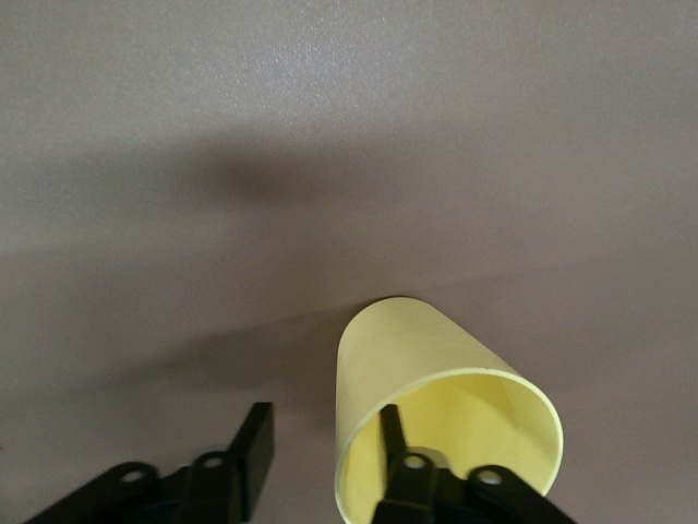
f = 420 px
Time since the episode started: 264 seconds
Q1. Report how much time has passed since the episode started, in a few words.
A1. 264 seconds

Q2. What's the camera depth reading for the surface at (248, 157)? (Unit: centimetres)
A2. Depth: 17.9 cm.

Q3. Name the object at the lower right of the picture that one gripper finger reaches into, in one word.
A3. Cup

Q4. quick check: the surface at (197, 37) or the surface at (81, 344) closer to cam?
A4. Going with the surface at (197, 37).

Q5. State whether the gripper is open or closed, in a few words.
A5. It is open.

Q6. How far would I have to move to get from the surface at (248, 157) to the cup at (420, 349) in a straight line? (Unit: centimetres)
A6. 10.6 cm

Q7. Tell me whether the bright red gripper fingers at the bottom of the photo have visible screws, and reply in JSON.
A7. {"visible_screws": true, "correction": "The gripper fingers are black, not bright red."}

